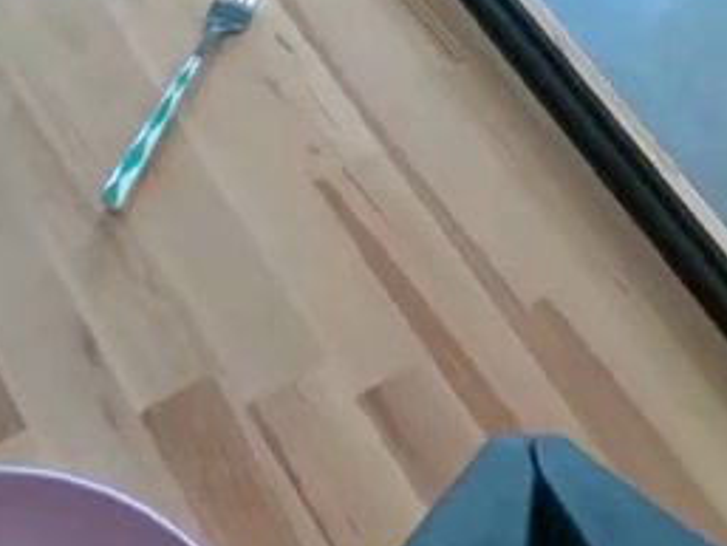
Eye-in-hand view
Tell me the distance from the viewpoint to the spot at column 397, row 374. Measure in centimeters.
45.8 cm
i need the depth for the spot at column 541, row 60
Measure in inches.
21.2 in
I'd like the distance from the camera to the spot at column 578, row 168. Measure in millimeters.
520 mm
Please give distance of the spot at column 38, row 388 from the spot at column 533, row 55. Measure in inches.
12.8 in
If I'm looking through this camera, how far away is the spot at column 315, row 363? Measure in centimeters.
45.8 cm
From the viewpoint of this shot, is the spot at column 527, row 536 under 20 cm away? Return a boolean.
True
